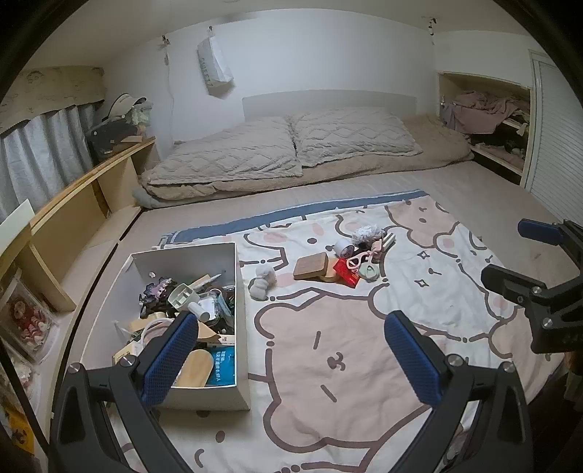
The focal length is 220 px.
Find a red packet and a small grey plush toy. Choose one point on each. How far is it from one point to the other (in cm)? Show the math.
Red packet: at (343, 271), depth ≈ 46.1 cm
Small grey plush toy: at (266, 279), depth ≈ 46.5 cm
Offset across the image ≈ 16.3 cm
Depth offset = 46.5 - 46.1 = 0.4 cm
Total distance = √(offset across the image² + depth offset²) = √(16.3² + 0.4²) = 16.3 cm
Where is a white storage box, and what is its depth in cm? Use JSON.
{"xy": [187, 263], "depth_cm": 45.8}
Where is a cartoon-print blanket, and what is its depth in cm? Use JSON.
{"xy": [335, 401], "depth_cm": 27.0}
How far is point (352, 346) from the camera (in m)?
0.342
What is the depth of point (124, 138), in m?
0.808
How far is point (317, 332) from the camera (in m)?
0.377
